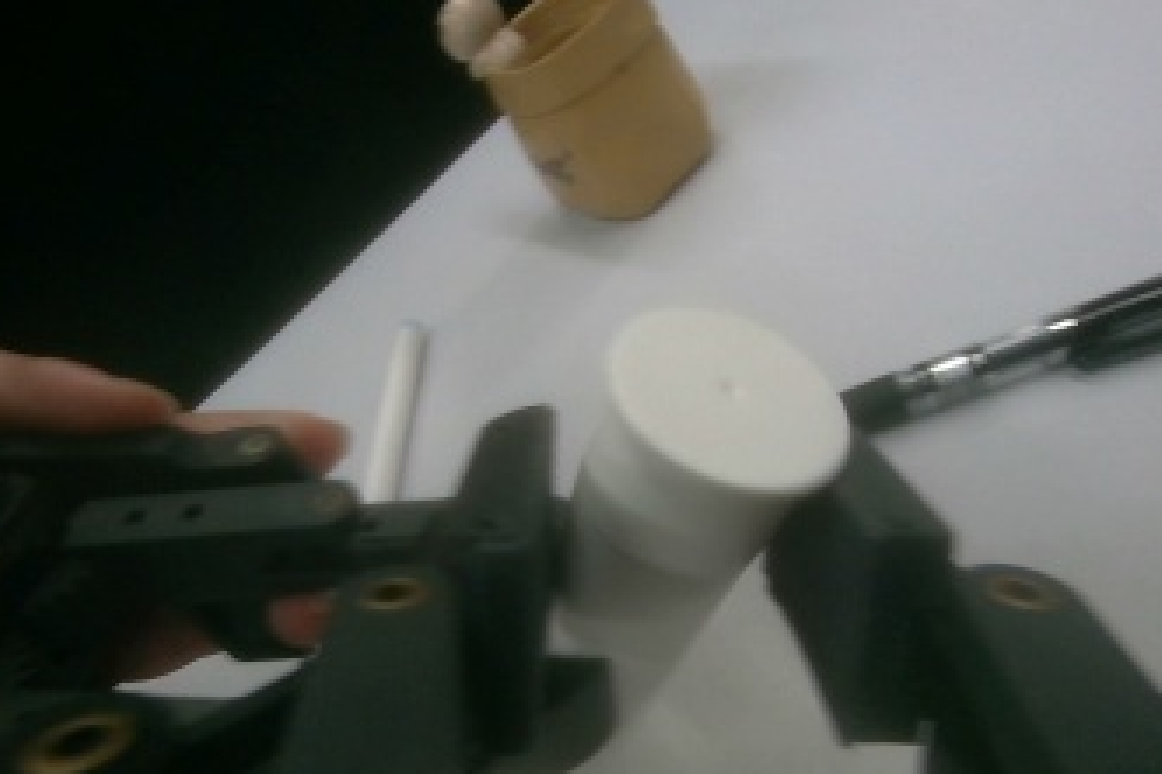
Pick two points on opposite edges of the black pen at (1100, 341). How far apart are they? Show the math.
Real size ≈ 1.4 cm
Edges: (1088, 303), (1108, 363)
Size in pixels = √((1108 - 1088)² + (363 - 303)²) = 63 px
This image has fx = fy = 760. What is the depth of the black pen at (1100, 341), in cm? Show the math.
Depth = focal length · real size / size in pixels = 760 · 1.4 / 63 = 16.9 cm
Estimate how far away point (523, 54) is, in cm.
31.5
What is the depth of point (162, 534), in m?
0.124
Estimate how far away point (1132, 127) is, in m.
0.214
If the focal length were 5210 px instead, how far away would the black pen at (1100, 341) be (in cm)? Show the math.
Depth = focal length · real size / size in pixels = 5210 · 1.4 / 63 = 115.8 cm
